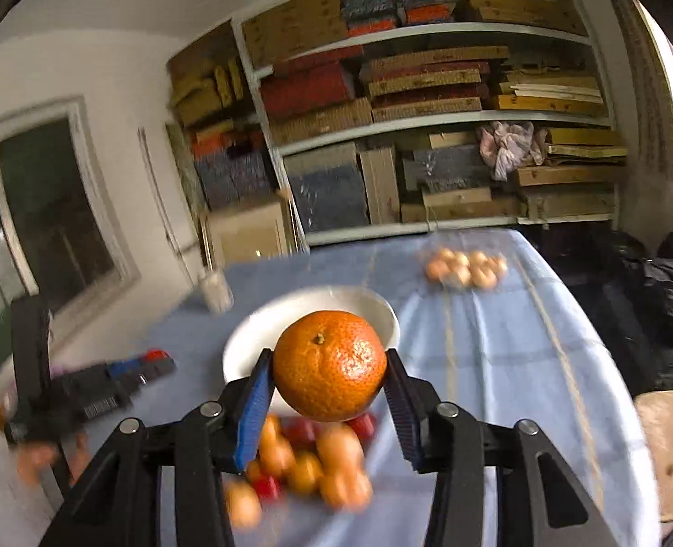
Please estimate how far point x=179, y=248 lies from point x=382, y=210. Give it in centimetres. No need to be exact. Around 122 centimetres.
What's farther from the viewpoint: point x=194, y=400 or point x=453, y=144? point x=453, y=144
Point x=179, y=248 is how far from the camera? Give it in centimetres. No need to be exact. The depth is 154 centimetres.
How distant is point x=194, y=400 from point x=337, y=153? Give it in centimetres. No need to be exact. Approximately 130 centimetres.
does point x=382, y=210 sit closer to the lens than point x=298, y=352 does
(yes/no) no
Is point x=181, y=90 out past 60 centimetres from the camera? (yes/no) yes
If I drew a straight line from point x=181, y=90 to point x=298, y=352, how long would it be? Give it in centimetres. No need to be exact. roughly 194 centimetres
